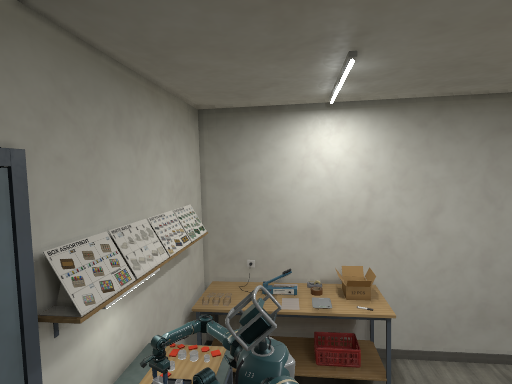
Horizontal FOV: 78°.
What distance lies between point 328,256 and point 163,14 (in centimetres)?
272.1

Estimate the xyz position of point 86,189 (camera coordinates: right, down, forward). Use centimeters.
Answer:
(-86.3, -1.3, 159.8)

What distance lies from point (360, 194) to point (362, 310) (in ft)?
3.775

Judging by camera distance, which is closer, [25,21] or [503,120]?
[25,21]

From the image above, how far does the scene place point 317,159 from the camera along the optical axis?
10.766 feet

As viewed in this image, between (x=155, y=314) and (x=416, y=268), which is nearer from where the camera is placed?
(x=155, y=314)

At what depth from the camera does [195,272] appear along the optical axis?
10.651 ft

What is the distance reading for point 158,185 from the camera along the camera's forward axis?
7.948 ft

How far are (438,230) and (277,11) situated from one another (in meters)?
2.781

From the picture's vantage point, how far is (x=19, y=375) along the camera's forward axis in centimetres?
116.1

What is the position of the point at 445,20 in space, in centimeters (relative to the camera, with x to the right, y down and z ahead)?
(89.6, -81.0, 148.3)

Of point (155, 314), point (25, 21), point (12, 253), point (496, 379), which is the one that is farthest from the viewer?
point (496, 379)

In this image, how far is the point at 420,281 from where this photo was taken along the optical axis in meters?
3.230

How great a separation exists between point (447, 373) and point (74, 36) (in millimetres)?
4031

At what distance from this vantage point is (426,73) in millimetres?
2319

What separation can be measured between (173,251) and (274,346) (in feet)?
3.486

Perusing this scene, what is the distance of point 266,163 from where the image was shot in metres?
3.355

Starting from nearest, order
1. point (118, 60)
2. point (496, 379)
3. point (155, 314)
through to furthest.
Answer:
point (118, 60), point (155, 314), point (496, 379)

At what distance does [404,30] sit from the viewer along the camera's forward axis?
157.9 centimetres

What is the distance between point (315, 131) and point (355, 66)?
3.836ft

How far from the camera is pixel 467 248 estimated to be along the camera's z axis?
3.148m

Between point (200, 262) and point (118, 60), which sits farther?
point (200, 262)

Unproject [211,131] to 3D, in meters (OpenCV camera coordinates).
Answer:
(-0.484, -0.658, 3.410)
